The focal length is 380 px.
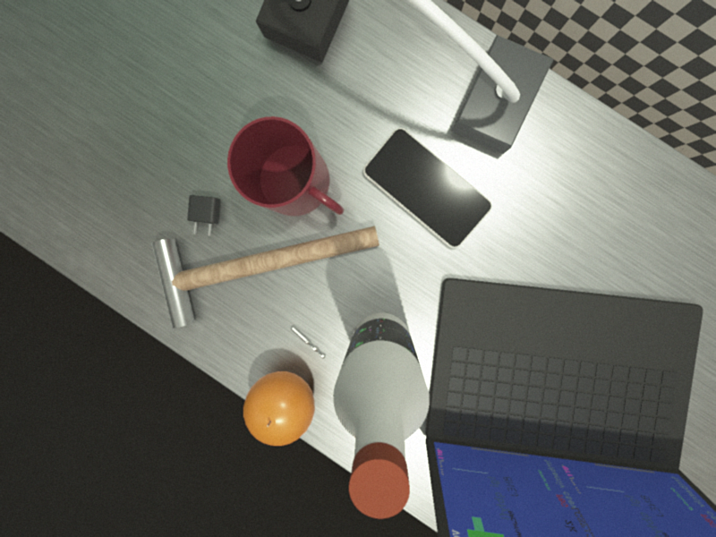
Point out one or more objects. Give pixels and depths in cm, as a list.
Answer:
- phone (427,188): 46.8 cm
- mug (279,167): 48.3 cm
- hammer (244,266): 47.0 cm
- plug (203,211): 47.8 cm

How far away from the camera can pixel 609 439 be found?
0.46 metres

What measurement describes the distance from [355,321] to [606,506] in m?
0.33

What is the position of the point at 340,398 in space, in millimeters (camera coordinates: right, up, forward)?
(-13, -98, 289)

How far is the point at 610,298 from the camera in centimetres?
45.7

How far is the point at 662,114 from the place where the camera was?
67.7cm

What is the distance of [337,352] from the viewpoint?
494 millimetres

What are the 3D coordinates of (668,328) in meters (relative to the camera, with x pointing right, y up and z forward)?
(0.366, -0.070, 0.454)

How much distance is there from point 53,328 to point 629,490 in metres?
1.07

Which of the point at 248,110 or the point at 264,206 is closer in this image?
the point at 264,206

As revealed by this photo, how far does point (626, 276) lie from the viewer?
1.529ft

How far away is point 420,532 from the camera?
38.85 inches

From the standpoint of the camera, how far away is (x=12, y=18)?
0.50 m

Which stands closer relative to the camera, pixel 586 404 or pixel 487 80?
pixel 487 80

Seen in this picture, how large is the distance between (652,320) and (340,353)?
37.5cm

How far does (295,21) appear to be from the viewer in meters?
0.44

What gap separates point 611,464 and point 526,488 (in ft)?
0.44
